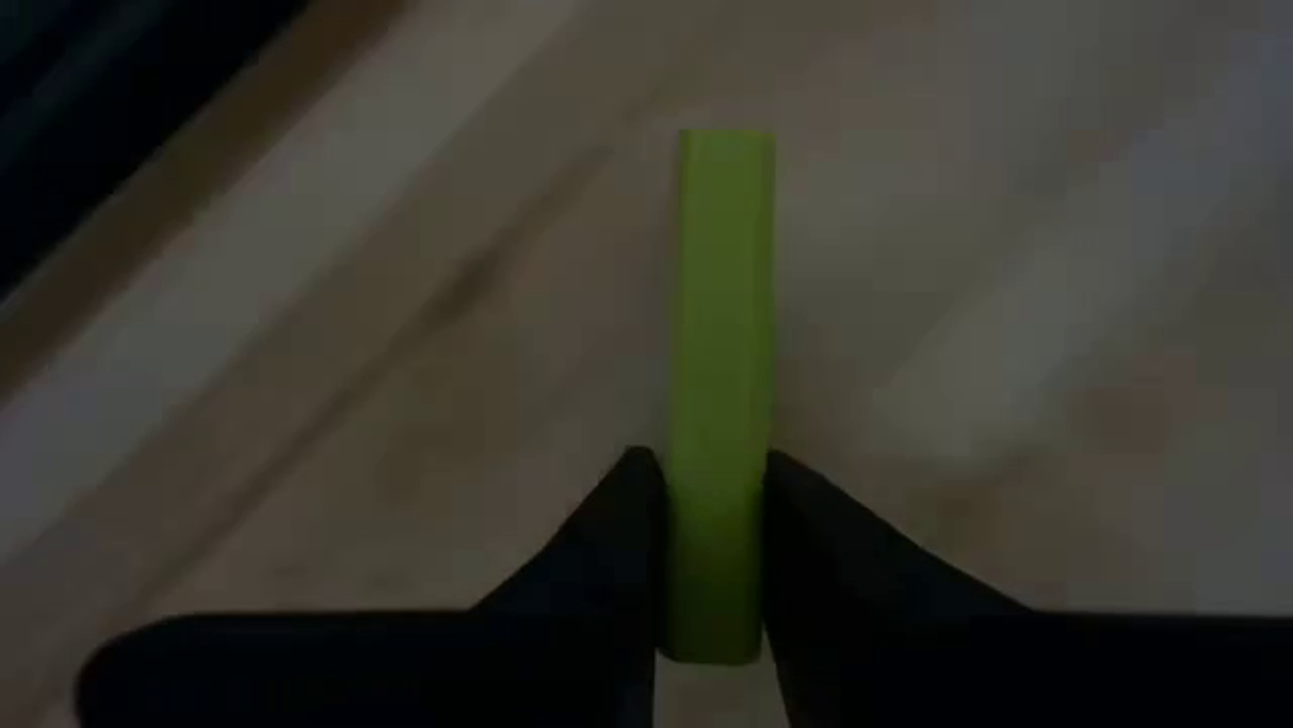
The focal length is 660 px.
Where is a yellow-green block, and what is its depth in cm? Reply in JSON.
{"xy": [722, 387], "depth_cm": 8.9}
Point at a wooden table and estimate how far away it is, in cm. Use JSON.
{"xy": [1049, 304], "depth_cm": 11.7}
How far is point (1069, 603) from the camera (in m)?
0.113
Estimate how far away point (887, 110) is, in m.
0.121
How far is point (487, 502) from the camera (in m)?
0.120
